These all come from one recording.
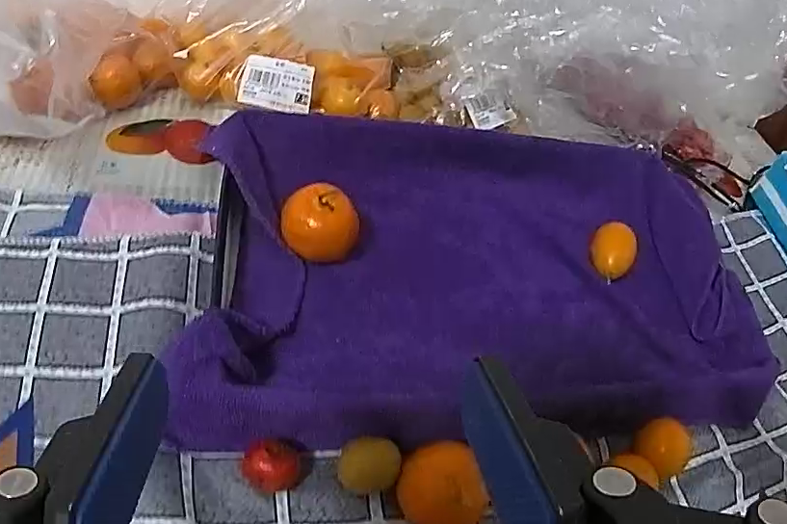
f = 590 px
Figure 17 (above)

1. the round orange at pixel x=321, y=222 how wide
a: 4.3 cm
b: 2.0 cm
a
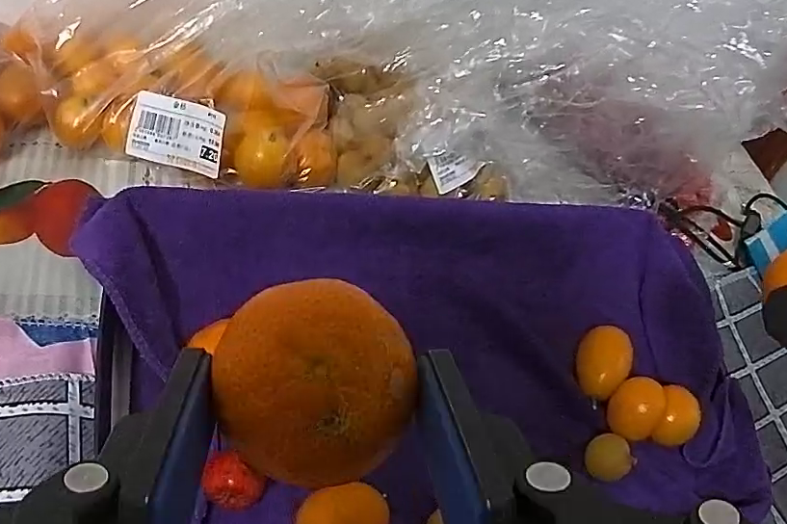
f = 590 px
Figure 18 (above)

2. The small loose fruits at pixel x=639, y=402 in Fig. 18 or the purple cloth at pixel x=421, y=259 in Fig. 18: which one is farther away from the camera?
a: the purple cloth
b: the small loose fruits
a
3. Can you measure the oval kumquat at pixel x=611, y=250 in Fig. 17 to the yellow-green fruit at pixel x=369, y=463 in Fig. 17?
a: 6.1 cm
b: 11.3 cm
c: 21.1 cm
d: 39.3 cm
c
